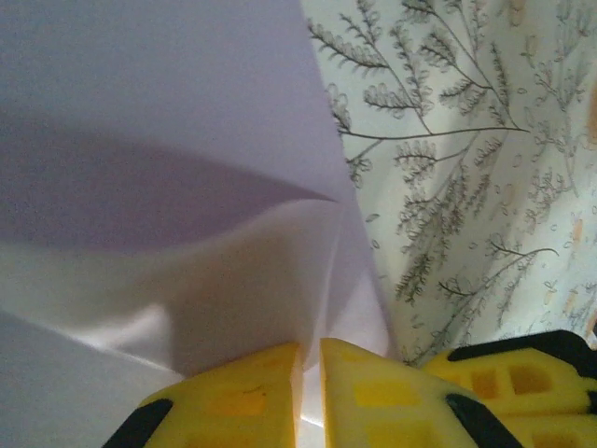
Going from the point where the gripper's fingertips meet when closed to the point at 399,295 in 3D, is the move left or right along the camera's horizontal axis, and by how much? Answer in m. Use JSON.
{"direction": "right", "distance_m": 0.029}

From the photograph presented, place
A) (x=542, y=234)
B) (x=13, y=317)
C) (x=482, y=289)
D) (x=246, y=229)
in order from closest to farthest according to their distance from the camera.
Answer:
(x=13, y=317) → (x=246, y=229) → (x=482, y=289) → (x=542, y=234)

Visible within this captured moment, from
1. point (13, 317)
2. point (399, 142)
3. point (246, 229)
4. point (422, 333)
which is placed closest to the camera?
point (13, 317)

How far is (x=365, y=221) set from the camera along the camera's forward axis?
0.324 ft

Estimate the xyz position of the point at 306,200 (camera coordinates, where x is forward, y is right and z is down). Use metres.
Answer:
(0.085, 0.001, -0.006)

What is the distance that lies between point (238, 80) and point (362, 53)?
3.4 cm

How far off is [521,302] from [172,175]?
7.03 inches

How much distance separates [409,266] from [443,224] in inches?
0.78

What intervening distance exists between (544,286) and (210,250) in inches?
7.51

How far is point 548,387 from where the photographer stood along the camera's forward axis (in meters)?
0.099

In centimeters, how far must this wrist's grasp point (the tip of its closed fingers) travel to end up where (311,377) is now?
0.8

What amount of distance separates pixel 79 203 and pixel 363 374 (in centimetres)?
6.0

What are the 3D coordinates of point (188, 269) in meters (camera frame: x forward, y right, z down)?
(0.070, -0.022, 0.009)

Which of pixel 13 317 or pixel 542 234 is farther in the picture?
pixel 542 234

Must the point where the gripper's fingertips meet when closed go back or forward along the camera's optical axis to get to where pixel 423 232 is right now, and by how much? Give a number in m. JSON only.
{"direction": "forward", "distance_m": 0.022}

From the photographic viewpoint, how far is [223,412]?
0.061 metres

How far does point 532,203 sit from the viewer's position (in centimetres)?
16.0

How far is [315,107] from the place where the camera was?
0.081 m

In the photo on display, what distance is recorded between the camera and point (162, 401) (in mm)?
63

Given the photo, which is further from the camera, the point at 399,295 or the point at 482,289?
the point at 482,289

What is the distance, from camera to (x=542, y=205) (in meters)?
0.167

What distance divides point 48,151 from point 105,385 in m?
0.042

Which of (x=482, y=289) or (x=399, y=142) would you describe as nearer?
(x=399, y=142)

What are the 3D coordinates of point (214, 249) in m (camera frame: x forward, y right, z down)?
(0.073, -0.018, 0.005)

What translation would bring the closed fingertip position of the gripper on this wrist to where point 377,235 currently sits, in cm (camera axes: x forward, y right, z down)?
(0.9, 2.0, -3.1)

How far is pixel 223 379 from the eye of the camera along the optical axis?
0.071 m

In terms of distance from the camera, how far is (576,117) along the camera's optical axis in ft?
0.555
